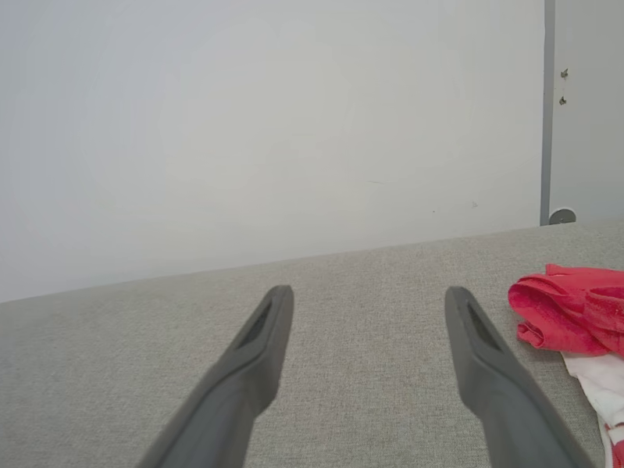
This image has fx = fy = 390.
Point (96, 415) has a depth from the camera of 29.7 cm.
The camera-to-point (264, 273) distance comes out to 44.7 cm.
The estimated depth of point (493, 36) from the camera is 48.8 cm.
